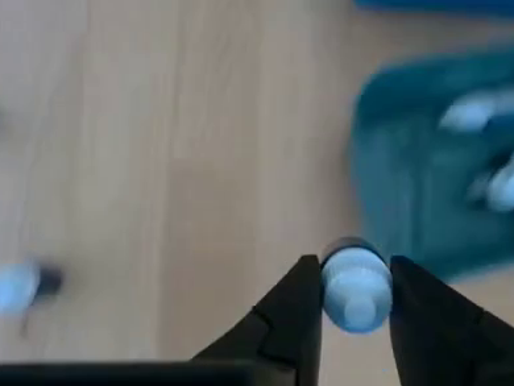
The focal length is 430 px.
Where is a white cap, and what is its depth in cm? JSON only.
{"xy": [7, 286], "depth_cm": 17.5}
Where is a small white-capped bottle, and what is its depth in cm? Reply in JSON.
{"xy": [355, 270], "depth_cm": 9.7}
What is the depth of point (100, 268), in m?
0.217
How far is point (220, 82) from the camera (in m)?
0.236
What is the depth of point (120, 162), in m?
0.224
